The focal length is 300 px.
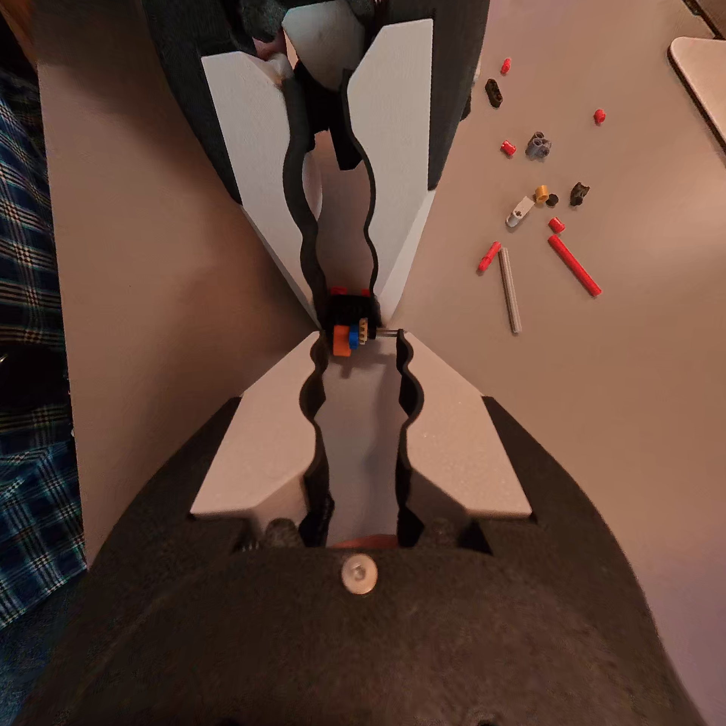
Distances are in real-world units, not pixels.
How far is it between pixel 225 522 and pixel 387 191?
10.8 centimetres

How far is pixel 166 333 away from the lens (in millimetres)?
146

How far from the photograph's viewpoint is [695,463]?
174mm

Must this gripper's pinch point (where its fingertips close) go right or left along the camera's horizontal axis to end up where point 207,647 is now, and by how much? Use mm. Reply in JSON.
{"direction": "left", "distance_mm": 22}

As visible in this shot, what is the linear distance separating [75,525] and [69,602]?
0.047 m

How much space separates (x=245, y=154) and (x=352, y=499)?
0.472ft

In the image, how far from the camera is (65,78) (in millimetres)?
174

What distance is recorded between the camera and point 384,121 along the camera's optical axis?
3.71 inches

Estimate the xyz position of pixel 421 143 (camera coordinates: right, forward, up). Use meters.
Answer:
(0.019, 0.096, 0.069)

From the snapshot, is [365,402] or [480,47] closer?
[480,47]

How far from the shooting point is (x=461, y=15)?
79 mm

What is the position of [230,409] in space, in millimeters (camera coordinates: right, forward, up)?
(-38, 87, -13)

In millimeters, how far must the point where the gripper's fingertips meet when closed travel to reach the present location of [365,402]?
35

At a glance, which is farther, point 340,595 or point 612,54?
point 612,54

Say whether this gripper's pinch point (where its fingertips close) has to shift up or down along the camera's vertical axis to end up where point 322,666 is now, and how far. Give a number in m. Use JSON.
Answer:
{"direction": "down", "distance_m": 0.055}

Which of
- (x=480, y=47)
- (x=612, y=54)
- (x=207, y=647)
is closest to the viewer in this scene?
(x=207, y=647)

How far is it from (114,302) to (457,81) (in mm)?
166

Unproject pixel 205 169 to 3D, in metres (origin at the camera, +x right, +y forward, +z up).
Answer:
(-0.090, 0.174, 0.111)

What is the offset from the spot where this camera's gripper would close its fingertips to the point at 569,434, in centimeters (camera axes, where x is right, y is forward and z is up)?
(11.3, 1.4, -5.4)

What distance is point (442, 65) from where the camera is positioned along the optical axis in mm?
85

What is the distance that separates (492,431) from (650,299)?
20.7 cm

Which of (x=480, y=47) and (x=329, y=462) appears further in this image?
(x=329, y=462)

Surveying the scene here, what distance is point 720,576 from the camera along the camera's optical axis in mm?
158

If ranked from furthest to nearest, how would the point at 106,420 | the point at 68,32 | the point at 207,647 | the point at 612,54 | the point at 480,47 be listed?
the point at 612,54
the point at 68,32
the point at 106,420
the point at 480,47
the point at 207,647

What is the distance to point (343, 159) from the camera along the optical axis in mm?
123

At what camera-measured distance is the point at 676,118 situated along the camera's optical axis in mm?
263

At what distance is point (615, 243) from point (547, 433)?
150 millimetres
